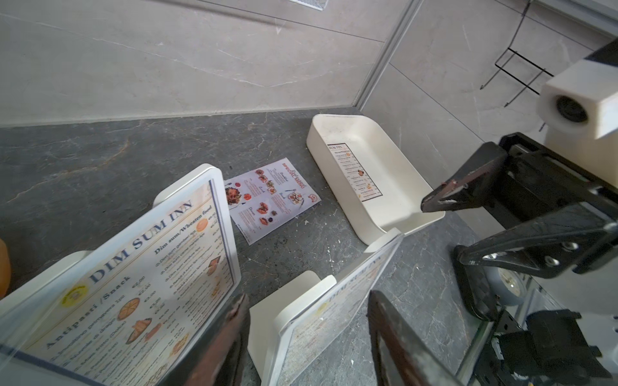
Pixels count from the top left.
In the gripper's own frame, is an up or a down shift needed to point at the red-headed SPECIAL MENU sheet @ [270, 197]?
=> down
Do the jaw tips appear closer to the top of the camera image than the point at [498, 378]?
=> yes
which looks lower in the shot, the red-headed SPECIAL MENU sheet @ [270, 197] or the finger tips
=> the finger tips
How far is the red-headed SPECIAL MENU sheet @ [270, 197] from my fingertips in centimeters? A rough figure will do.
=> approximately 38 cm
